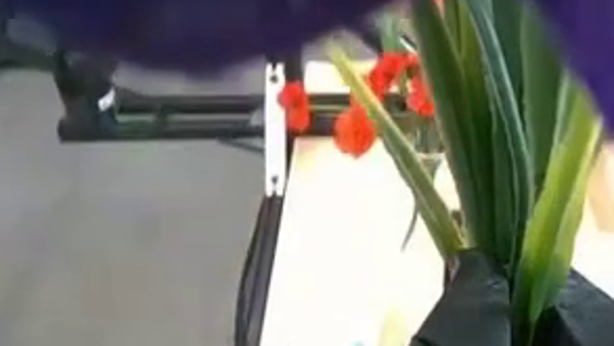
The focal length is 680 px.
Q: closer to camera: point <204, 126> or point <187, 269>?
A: point <204, 126>
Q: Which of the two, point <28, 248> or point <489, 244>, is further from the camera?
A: point <28, 248>
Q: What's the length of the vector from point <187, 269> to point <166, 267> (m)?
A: 0.05
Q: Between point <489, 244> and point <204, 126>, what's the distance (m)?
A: 0.81
